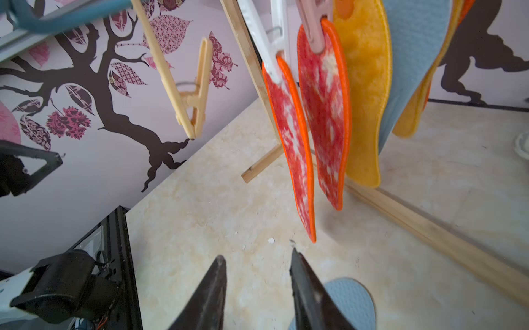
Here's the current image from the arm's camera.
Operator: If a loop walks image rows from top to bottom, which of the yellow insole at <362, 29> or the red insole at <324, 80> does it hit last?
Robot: The red insole.
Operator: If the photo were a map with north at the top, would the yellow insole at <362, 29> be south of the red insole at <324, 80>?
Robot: No.
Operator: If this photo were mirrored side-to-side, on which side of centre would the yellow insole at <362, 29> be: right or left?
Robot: Left.
